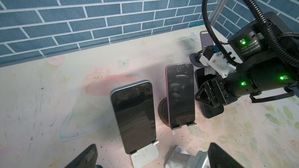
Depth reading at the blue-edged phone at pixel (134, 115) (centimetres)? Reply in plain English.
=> Around 19.9 centimetres.
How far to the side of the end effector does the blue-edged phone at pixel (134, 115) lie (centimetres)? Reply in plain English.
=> It's 3.1 centimetres to the left.
